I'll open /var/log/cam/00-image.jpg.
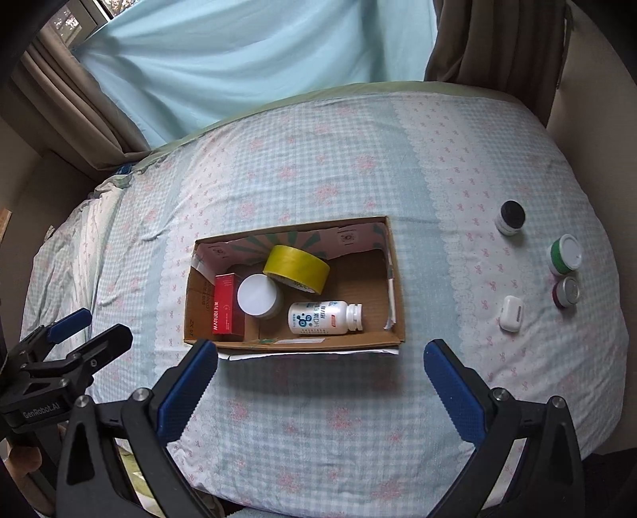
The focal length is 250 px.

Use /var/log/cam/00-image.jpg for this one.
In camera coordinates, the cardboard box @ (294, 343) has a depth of 0.31 meters.
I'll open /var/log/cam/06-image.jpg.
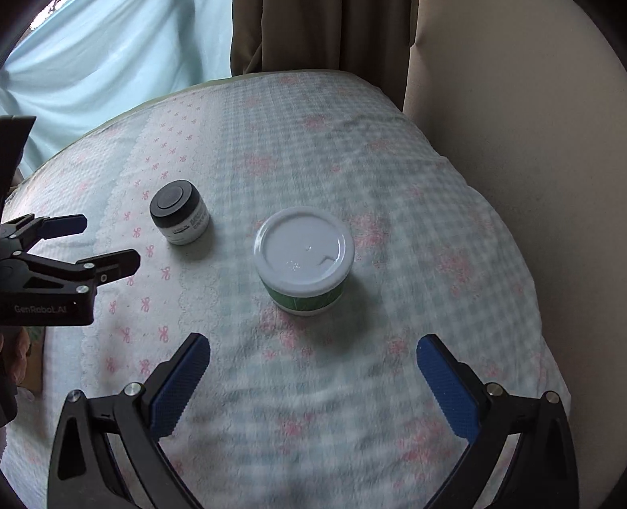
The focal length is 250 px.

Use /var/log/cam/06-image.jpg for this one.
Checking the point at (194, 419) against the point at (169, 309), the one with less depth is the point at (194, 419).
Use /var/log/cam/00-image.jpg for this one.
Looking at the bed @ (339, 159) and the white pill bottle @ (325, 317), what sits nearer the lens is the white pill bottle.
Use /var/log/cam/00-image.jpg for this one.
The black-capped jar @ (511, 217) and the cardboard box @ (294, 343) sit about 0.41 meters from each other.
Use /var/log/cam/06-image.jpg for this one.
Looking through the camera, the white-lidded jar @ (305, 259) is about 0.16 meters away.
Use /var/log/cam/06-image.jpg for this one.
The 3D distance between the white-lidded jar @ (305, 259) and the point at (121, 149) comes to 0.46 meters.
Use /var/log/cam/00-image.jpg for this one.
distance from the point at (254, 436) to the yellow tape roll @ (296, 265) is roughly 0.30 meters
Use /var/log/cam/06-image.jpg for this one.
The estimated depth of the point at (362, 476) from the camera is 0.12 meters.
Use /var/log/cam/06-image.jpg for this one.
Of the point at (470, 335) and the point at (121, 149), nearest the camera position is the point at (470, 335).
